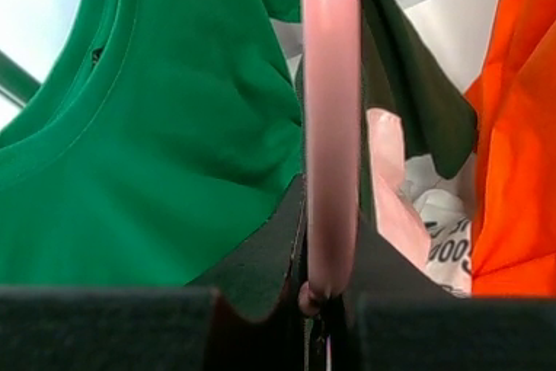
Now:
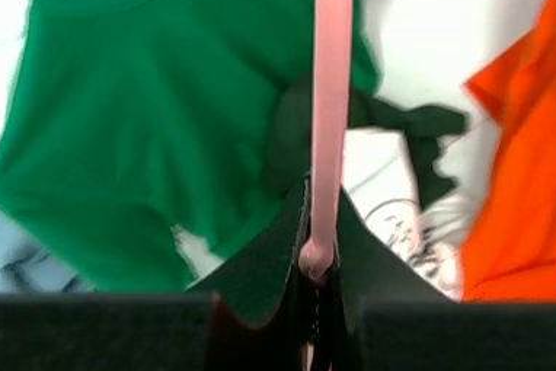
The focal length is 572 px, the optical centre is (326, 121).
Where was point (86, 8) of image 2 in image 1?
[9, 174]
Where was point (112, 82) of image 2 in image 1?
[66, 242]
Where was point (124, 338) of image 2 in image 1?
on the gripper
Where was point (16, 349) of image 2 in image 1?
on the gripper
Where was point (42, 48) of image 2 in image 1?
out of view
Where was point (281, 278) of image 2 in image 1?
on the gripper
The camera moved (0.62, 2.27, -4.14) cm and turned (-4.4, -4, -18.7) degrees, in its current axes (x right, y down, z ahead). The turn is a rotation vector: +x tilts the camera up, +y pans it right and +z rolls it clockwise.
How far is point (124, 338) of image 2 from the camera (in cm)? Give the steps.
Same point in image 1: it moves with the camera, so can't triangulate
Estimated depth ≈ 3.3 cm
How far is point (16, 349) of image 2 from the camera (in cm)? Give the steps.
Same point in image 1: it moves with the camera, so can't triangulate
Estimated depth ≈ 3.3 cm
